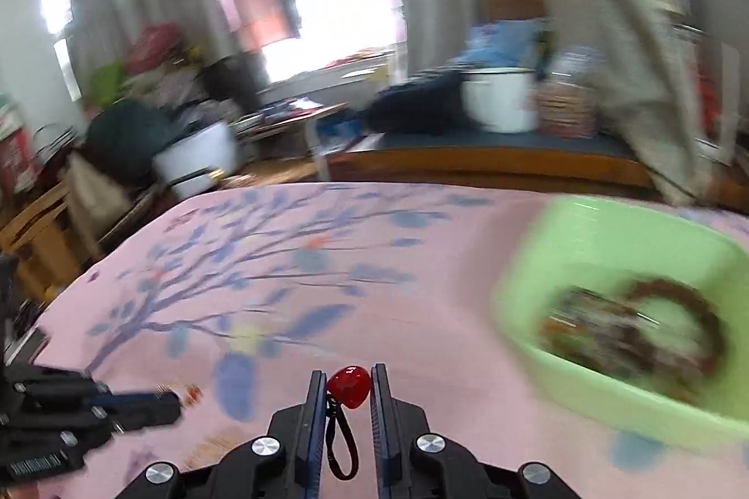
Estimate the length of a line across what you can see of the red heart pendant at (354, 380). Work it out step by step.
Real size ≈ 1.4 cm
Opposite edges: (337, 401), (365, 369)
Size in pixels = √((365 − 337)² + (401 − 369)²) = 43 px
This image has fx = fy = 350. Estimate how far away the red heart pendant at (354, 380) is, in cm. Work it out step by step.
Distance from the camera = focal length × real size ÷ size in pixels = 350 × 1.4 ÷ 43 = 11.4 cm
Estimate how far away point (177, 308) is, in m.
0.334
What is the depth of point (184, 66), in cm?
186.7
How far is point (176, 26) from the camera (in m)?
1.684
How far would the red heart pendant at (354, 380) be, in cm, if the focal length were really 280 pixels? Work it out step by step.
Distance from the camera = focal length × real size ÷ size in pixels = 280 × 1.4 ÷ 43 = 9.1 cm
